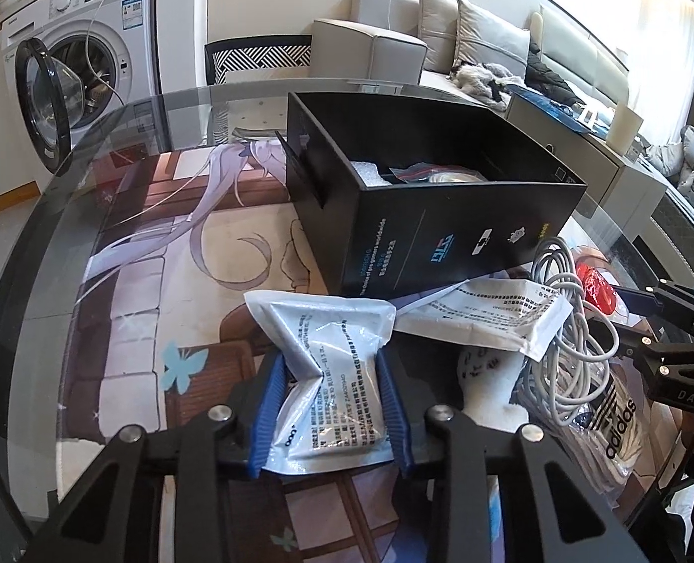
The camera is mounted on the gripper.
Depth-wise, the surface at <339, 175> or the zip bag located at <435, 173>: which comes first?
The surface at <339, 175>
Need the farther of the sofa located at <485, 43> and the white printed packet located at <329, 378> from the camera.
The sofa
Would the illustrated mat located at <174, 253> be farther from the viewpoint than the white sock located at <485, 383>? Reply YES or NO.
YES
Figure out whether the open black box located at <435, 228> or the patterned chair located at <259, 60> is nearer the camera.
The open black box
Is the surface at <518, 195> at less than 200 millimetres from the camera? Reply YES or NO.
YES
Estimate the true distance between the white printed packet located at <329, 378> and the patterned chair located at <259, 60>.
About 1583 millimetres
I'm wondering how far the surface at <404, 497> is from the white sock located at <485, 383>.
About 57 millimetres
